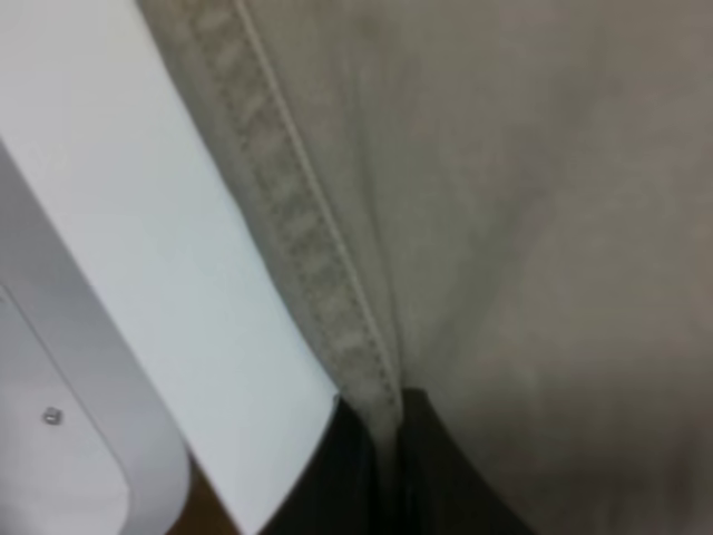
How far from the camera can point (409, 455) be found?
0.093 meters

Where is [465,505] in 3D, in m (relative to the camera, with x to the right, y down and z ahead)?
(0.013, 0.028, 0.081)

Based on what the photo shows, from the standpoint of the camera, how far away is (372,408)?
108 millimetres

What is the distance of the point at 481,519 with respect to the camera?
0.077m

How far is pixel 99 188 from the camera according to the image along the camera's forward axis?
14.4 cm

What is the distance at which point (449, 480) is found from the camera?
0.283 ft

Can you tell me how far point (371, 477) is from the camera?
0.298ft

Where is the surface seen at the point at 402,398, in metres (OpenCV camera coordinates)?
(0.008, 0.021, 0.112)

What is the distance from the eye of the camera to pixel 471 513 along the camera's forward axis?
79mm

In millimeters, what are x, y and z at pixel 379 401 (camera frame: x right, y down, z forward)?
(4, 21, 110)

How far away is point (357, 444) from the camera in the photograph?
96 mm

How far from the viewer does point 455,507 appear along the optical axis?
0.080 metres
